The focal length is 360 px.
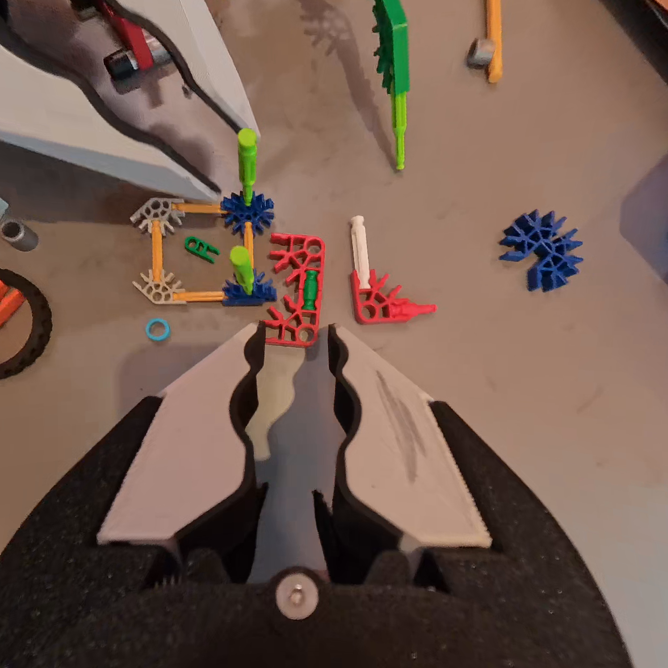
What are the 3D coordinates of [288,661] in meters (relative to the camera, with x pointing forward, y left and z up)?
(0.041, 0.006, -0.041)

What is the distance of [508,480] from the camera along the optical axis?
75 millimetres

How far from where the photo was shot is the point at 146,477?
0.067 m

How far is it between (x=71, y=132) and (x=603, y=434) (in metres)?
0.238

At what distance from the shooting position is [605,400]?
7.13 inches

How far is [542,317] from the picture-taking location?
0.183m

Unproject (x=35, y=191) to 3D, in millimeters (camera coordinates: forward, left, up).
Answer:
(145, 126, 59)

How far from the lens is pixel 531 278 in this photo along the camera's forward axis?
183 mm

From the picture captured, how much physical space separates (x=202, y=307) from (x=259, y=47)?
12.6cm

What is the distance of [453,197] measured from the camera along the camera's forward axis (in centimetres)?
18.5

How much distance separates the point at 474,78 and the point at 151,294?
188 mm

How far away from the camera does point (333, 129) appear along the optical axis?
0.586 feet

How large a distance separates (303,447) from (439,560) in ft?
0.313

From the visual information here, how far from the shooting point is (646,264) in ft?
0.654

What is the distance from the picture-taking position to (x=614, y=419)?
0.180 meters

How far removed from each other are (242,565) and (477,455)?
0.109m

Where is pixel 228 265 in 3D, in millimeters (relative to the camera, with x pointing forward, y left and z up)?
(157, 48, 29)

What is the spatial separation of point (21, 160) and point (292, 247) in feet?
0.391
